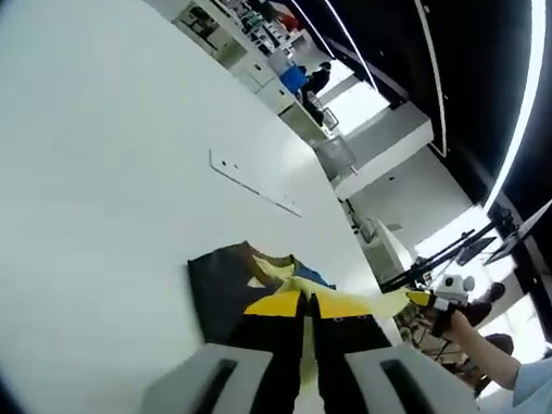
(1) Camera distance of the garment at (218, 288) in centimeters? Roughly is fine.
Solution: 24 centimeters.
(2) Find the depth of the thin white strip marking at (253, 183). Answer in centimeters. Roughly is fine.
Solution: 46 centimeters.
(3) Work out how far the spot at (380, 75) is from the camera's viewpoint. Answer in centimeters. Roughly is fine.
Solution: 435 centimeters.
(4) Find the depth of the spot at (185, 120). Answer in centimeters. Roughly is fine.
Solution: 38 centimeters.
